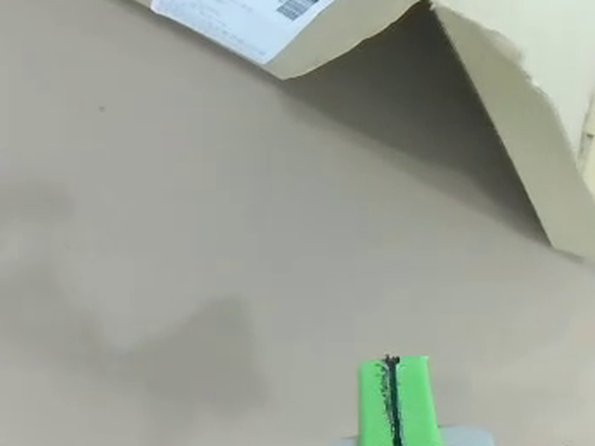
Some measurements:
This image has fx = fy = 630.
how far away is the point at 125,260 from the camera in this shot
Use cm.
24.3
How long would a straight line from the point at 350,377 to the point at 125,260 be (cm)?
11.5
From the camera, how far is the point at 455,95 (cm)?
30.5
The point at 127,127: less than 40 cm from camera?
yep
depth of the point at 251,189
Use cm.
26.4
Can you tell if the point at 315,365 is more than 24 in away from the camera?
nope
